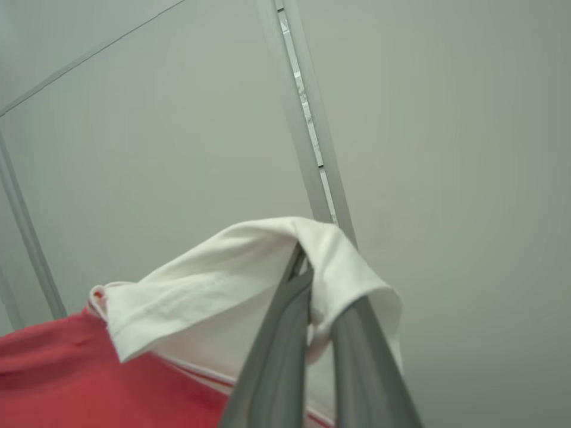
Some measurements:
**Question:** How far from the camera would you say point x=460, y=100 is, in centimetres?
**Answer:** 45.2 centimetres

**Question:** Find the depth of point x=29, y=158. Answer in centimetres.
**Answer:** 76.4 centimetres

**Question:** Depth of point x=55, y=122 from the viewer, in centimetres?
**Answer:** 71.9 centimetres

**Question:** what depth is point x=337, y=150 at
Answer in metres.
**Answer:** 0.527 metres

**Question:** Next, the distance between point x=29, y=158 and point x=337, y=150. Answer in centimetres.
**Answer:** 76.9 centimetres

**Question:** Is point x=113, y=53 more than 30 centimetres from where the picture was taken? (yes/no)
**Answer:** Yes

